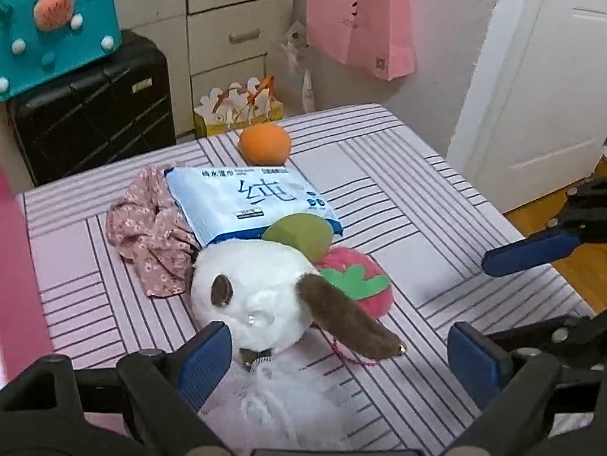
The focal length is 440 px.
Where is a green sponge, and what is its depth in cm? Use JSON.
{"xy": [299, 231], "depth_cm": 29.9}
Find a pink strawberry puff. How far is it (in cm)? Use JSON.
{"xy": [359, 281], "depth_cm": 29.0}
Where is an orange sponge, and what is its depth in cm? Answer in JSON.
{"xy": [264, 143], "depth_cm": 38.9}
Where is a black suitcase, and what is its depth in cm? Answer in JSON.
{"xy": [92, 121], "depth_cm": 78.5}
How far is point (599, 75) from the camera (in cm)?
109.4
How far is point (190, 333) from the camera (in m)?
0.282
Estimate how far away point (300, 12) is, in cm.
119.1
